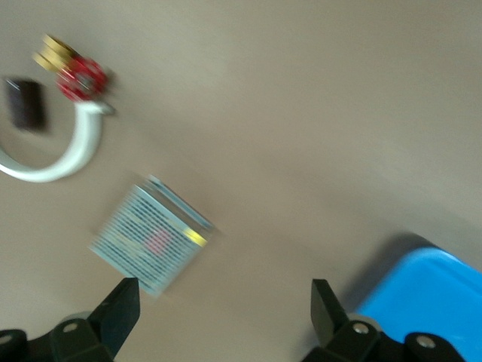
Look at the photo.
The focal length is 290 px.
Is a left pan the correct fix for the red valve being off-centre?
Options: no | yes
yes
To push the red valve aside, should the gripper travel along the right or left part of the frame?
Options: left | right
left
If a tool sits on the left side of the dark block @ x=24, y=104 in the camera's view and pushes it sideways, will the dark block @ x=24, y=104 move away from the gripper?
Options: no | yes
no
